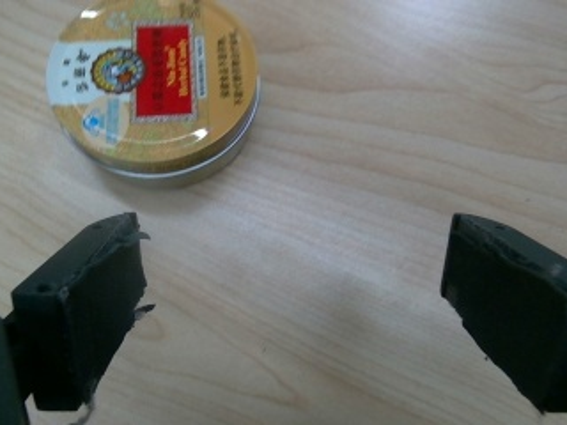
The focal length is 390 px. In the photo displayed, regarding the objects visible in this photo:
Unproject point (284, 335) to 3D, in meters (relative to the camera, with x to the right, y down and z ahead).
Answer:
(0.000, 0.040, 0.126)

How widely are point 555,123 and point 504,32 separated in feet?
0.155

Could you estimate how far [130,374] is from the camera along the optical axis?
4.60 inches

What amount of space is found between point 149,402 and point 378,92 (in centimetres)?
14.0

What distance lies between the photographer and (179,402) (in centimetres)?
11.6

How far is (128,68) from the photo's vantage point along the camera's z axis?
124 millimetres

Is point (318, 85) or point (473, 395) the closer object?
point (473, 395)

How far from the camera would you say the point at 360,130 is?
0.153 m

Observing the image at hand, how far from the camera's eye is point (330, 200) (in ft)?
0.467

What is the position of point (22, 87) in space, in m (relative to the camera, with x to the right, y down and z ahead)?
(-0.101, -0.048, 0.142)

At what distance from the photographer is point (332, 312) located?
0.130m

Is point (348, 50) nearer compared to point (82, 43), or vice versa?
point (82, 43)

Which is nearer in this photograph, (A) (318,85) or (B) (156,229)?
(B) (156,229)

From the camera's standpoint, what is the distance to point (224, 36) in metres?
0.132

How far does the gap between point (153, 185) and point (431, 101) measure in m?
0.115

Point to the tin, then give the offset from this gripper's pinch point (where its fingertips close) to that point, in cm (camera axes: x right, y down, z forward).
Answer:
(153, 84), offset (-4.5, -4.8, 1.1)

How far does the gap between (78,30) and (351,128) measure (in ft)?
0.341

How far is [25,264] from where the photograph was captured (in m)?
0.123
